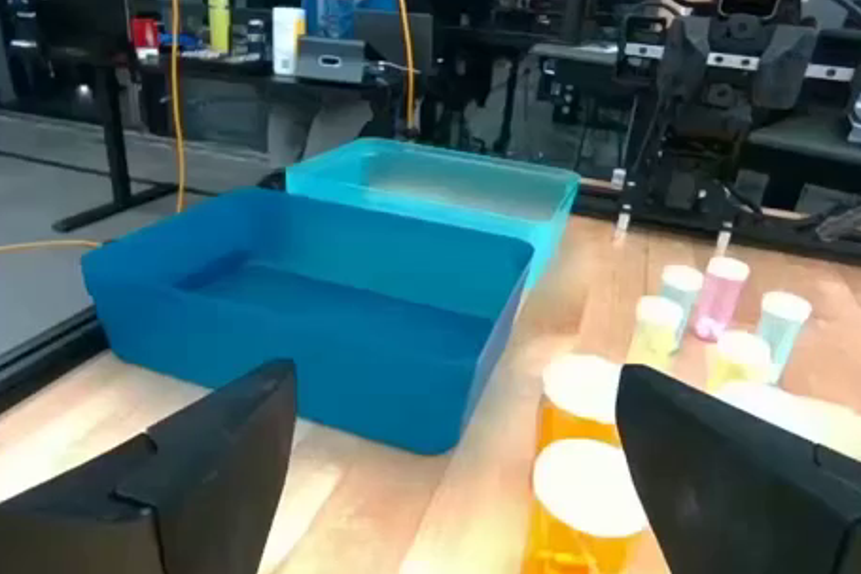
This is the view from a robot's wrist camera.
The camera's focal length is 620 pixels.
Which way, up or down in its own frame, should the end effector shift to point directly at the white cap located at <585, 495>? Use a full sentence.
In the gripper's own frame, the vertical direction toward the white cap located at <585, 495> is down.
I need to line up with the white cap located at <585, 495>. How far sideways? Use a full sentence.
For the fingers to line up with the white cap located at <585, 495>, the hand should shift 56 millimetres right.
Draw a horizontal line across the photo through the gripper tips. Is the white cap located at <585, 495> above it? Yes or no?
No.
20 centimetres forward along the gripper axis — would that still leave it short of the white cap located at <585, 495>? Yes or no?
No.
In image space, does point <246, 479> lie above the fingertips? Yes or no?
No.
